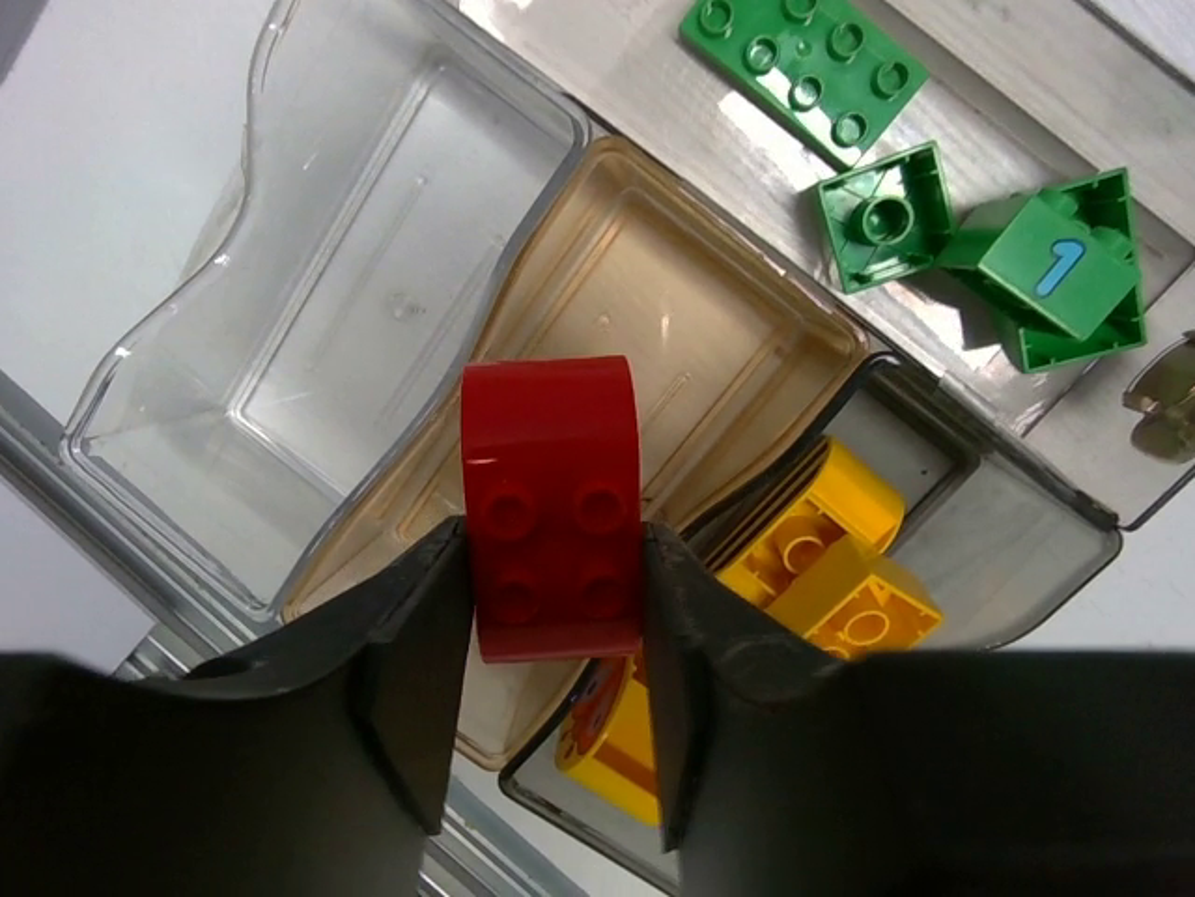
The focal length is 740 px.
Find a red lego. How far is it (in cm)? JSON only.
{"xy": [549, 428], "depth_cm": 13.4}
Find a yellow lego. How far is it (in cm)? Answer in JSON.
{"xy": [856, 602], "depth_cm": 20.1}
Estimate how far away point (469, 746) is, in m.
0.210
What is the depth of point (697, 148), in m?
0.221
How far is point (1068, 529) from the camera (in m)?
0.184
